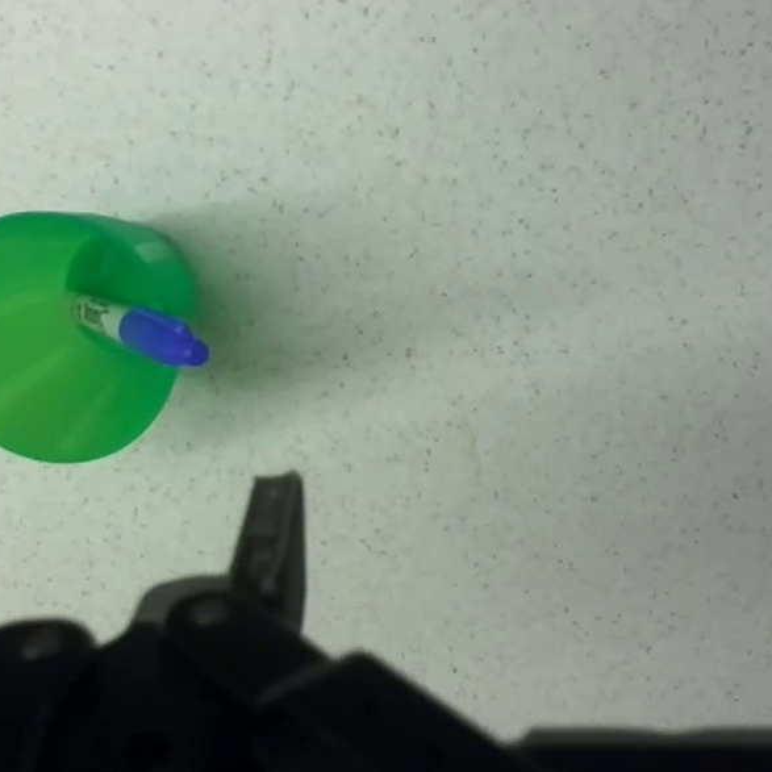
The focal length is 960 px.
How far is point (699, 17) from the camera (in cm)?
32.6
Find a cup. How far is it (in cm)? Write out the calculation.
Location: (29, 370)
Opposite edges: (65, 213), (65, 463)
Size in the image = 463 - 213 = 250 px
True size ≈ 7.8 cm
Depth = focal length * true size / size in the image = 960 * 7.8 / 250 = 30.0 cm
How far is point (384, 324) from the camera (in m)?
0.366
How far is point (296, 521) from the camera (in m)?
0.144
